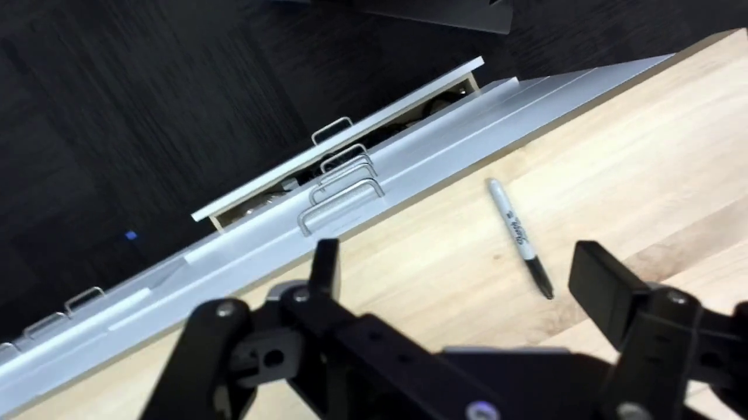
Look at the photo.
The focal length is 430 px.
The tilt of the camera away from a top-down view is 13°.
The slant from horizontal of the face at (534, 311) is 0°.
